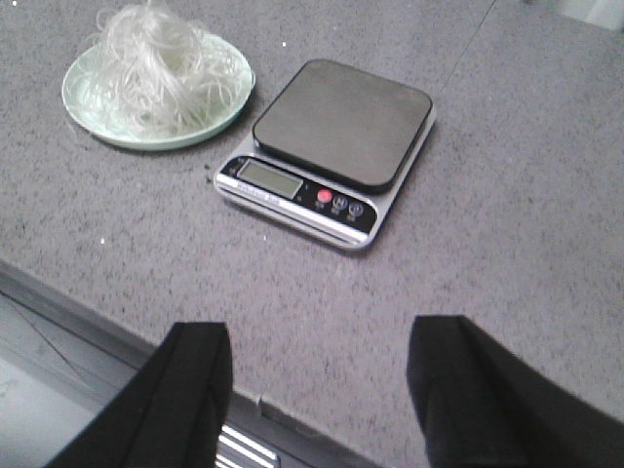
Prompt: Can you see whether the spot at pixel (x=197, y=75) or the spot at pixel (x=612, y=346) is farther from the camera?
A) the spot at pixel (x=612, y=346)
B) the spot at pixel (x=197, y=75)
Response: B

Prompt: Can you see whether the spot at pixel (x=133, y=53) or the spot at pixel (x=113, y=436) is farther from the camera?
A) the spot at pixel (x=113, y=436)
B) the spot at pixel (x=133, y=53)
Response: B

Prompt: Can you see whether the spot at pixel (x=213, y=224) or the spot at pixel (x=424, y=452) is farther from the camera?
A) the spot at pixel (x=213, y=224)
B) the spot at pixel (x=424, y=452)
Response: A

